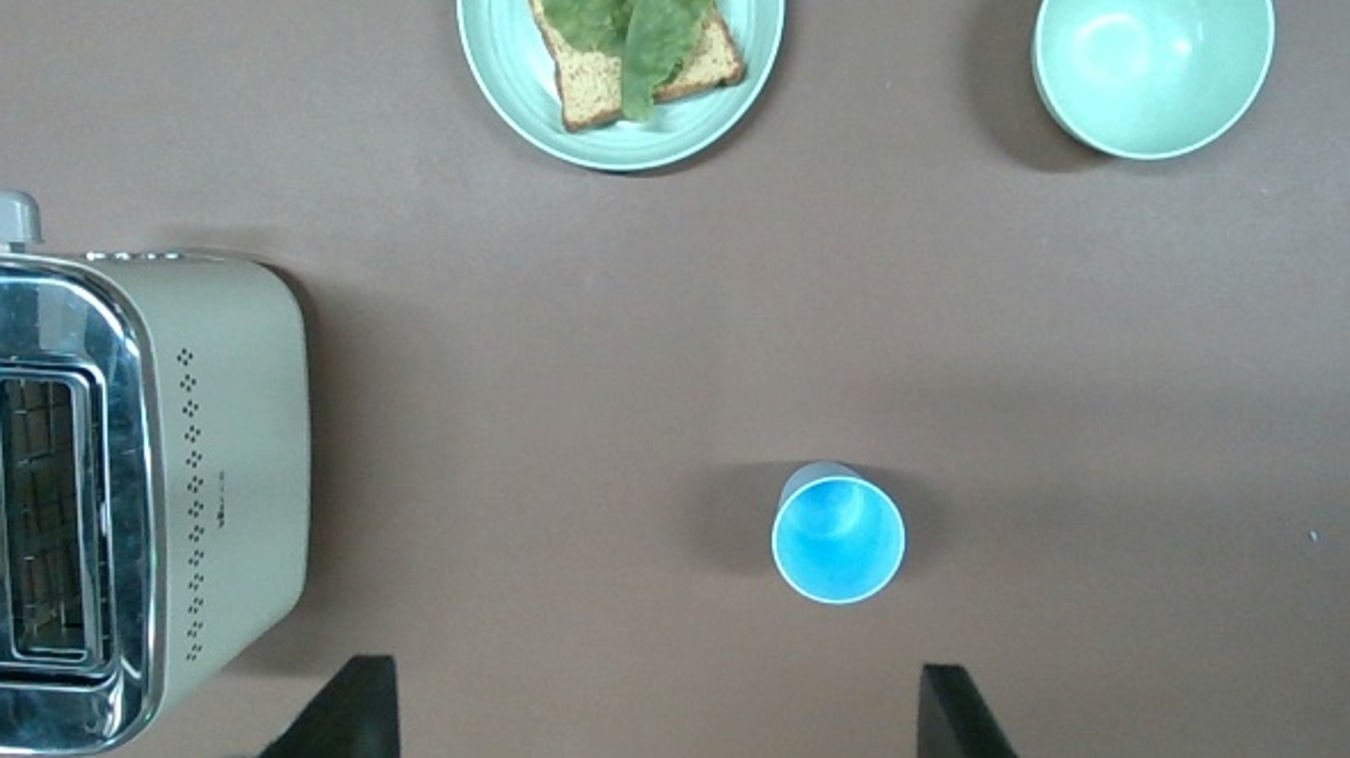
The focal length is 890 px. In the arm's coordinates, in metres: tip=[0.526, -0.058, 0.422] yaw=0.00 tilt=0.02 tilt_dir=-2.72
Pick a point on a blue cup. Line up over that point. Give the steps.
Blue cup: at (837, 526)
Spot straight below the gripper: (714, 408)
Gap right in the picture ≈ 0.082 m
Gap up in the picture ≈ -0.081 m
Picture right, in the arm's axes = (cos(yaw), sin(yaw)) = (cos(0.00), sin(0.00)) = (1.000, 0.000)
Picture up, in the arm's axes = (-sin(yaw), cos(yaw)) = (0.000, 1.000)
Move = gap right * picture right + gap up * picture up = 0.082 * (1.000, 0.000) + (-0.081) * (0.000, 1.000) = (0.082, -0.081) m
New position = tip + move = (0.526, -0.058) + (0.082, -0.081) = (0.608, -0.139) m
Distance to move = sqrt(0.082^2 + (-0.081)^2) = 0.115 m
Already lined up (within 0.02 m)? 0.115 >= 0.02, so no
